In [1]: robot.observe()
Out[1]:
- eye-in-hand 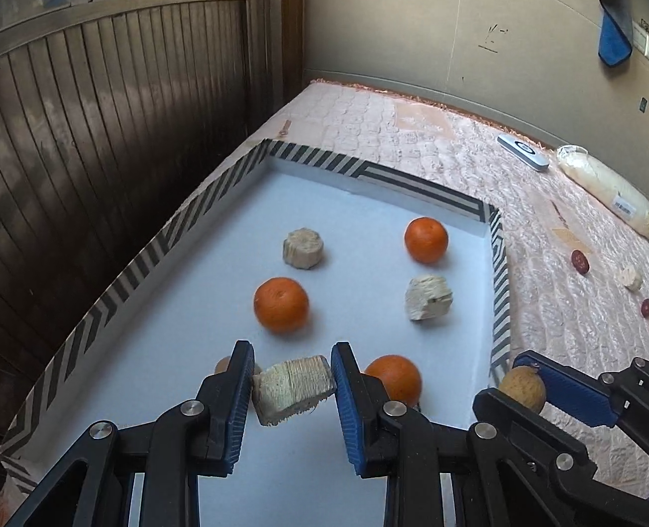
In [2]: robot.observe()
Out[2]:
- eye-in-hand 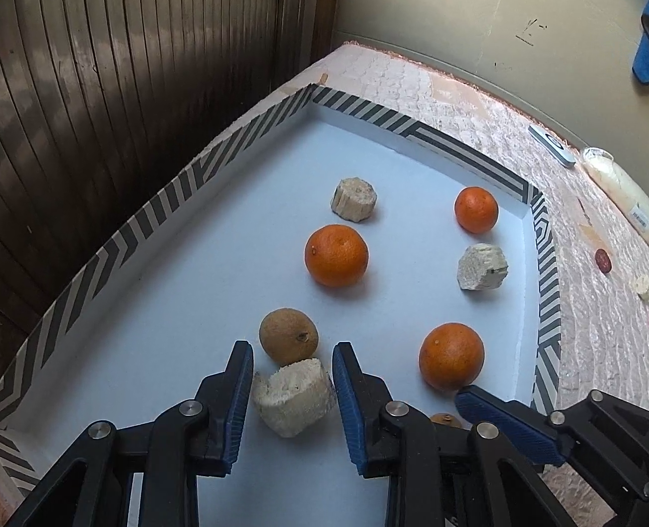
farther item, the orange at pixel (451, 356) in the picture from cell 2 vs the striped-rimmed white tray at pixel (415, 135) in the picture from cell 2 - The striped-rimmed white tray.
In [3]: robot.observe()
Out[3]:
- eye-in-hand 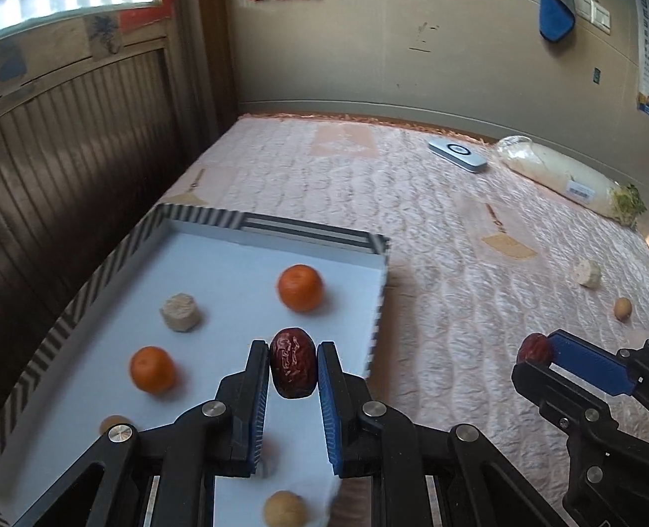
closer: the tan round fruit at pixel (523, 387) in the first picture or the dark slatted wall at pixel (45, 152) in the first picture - The tan round fruit.
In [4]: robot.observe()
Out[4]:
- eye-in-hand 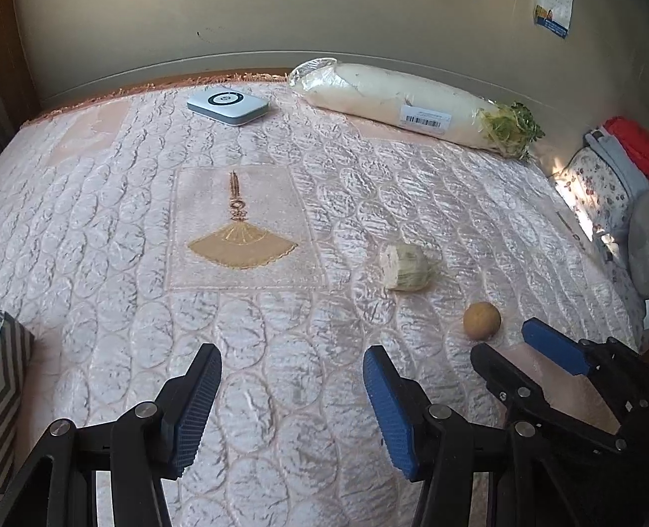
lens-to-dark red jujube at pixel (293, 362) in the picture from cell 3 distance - 11.2 centimetres.
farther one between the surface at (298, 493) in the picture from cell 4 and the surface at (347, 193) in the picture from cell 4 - The surface at (347, 193) in the picture from cell 4.
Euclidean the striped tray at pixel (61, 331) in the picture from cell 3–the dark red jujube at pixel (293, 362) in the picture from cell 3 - 19.7 centimetres.
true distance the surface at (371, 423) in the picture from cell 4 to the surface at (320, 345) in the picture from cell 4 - 5.5 centimetres.
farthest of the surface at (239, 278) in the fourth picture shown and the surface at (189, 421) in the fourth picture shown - The surface at (239, 278) in the fourth picture shown.
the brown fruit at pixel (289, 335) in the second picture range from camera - 12.1 centimetres.
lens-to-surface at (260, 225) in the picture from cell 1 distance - 24.1 centimetres.
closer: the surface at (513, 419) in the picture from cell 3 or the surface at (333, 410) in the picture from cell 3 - The surface at (333, 410) in the picture from cell 3.
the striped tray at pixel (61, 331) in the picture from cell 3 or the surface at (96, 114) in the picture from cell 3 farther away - The surface at (96, 114) in the picture from cell 3.
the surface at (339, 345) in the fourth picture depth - 17.6 centimetres.
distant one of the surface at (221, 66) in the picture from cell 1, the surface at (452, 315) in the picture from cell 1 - The surface at (221, 66) in the picture from cell 1.
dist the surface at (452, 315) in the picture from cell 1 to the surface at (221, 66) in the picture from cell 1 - 51.6 centimetres.
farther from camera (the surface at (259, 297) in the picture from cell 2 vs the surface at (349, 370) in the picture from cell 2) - The surface at (259, 297) in the picture from cell 2.
